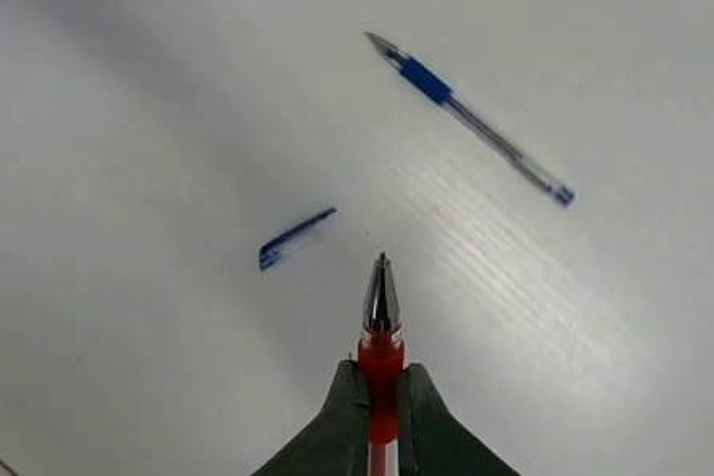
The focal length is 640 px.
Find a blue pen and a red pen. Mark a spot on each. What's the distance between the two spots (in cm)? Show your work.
Blue pen: pixel (423, 78), depth ≈ 32.9 cm
Red pen: pixel (379, 350), depth ≈ 13.3 cm
Offset across the image ≈ 12.3 cm
Depth offset = 32.9 − 13.3 = 19.6 cm
Total distance = √(offset across the image² + depth offset²) = √(12.3² + 19.6²) = 23.1 cm
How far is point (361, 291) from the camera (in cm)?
34.4
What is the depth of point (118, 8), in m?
0.33
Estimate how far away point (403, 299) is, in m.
0.34
